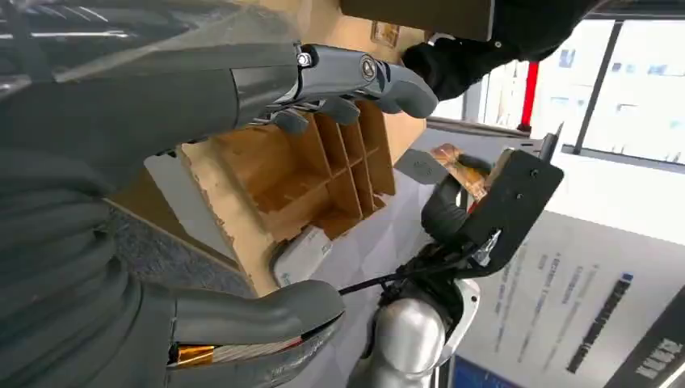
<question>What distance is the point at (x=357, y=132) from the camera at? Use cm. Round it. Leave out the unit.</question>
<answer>40</answer>
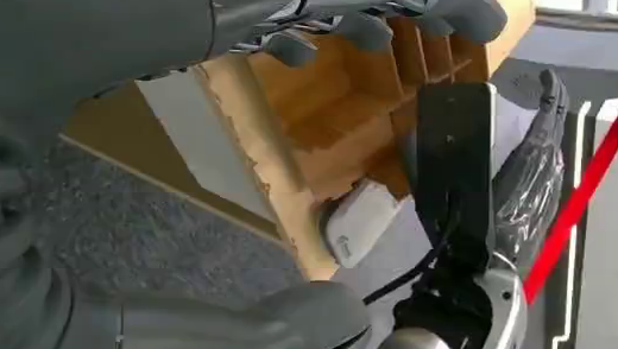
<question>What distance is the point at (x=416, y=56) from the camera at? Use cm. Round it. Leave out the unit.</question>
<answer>40</answer>
